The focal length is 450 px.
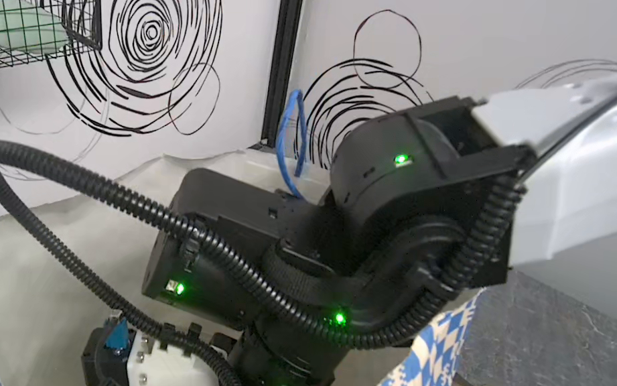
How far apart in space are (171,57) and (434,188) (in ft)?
2.005

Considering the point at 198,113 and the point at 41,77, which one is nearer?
the point at 41,77

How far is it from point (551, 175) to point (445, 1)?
62.6 centimetres

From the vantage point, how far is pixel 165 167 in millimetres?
328

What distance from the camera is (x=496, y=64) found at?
760 millimetres

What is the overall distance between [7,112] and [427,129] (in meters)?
0.514

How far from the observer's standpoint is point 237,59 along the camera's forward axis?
845 millimetres

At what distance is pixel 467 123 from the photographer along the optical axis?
24.0 cm

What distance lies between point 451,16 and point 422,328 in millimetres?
650

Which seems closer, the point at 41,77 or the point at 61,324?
the point at 61,324

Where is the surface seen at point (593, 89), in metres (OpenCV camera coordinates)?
(0.121, -0.040, 0.243)

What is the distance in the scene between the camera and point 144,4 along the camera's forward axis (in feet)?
2.080

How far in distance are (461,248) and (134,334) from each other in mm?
178

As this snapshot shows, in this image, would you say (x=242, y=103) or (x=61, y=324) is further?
(x=242, y=103)

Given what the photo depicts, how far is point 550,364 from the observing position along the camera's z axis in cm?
61.6

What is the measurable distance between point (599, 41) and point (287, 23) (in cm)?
46.3

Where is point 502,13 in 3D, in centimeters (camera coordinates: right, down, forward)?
(25.1, -22.5, 73.9)

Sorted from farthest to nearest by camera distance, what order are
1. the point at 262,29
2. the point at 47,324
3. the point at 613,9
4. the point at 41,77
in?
the point at 262,29, the point at 613,9, the point at 41,77, the point at 47,324

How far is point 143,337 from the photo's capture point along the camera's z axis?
0.810 feet

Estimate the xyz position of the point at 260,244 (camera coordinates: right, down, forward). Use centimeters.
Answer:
(-2.4, 2.3, 21.1)

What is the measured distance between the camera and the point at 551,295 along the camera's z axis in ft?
2.390

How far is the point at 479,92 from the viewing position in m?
0.783

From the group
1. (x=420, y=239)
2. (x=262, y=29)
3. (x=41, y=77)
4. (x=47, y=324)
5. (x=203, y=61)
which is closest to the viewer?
(x=420, y=239)
